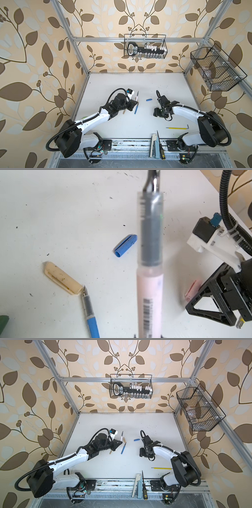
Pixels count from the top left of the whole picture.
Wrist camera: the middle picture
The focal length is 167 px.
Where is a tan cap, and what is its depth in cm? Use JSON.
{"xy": [63, 277], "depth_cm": 23.3}
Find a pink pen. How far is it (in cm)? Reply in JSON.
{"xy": [149, 303], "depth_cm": 7.0}
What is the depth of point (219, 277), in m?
0.24
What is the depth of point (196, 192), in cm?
52.2
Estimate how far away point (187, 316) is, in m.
0.31
